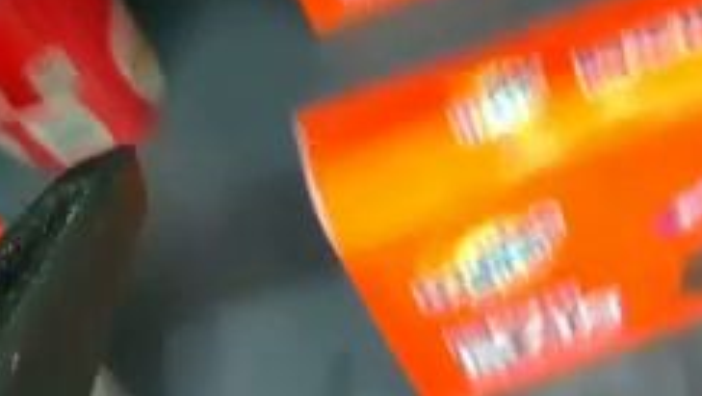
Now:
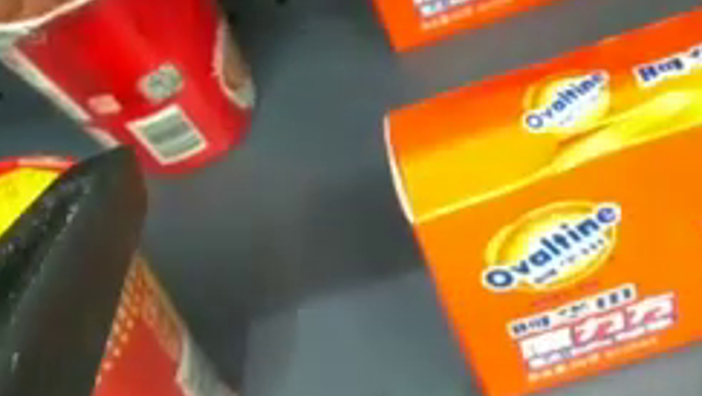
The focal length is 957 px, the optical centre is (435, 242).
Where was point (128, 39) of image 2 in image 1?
[12, 26]
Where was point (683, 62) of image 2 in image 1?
[626, 44]
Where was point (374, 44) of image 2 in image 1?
[289, 21]
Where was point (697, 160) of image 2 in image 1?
[646, 153]
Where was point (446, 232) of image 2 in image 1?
[371, 247]
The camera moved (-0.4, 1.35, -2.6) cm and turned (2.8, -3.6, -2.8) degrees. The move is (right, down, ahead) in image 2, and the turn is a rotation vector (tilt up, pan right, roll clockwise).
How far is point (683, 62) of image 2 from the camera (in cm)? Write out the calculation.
Same point in image 1: (626, 44)
Lens distortion: small
With the camera's turn undone = (626, 44) rotated by (-2.8, 3.6, 2.8) degrees = (696, 101)
Shift in y = 101 - 62 = 39 px
Pixels from centre = 101 - 242 = -141 px
Depth = (focal length * move down - pixels from centre * move ahead) / shift = (957 * 1.35 - (-141) * (-2.6)) / 39 = (1291.95 - 366.6) / 39 = 925.35 / 39 = 23.7 cm
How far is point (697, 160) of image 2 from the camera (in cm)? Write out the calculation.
Same point in image 1: (646, 153)
Lens distortion: small
With the camera's turn undone = (646, 153) rotated by (-2.8, 3.6, 2.8) degrees = (712, 211)
Shift in y = 211 - 160 = 51 px
Pixels from centre = 211 - 242 = -31 px
Depth = (focal length * move down - pixels from centre * move ahead) / shift = (957 * 1.35 - (-31) * (-2.6)) / 51 = (1291.95 - 80.6) / 51 = 1211.35 / 51 = 23.8 cm
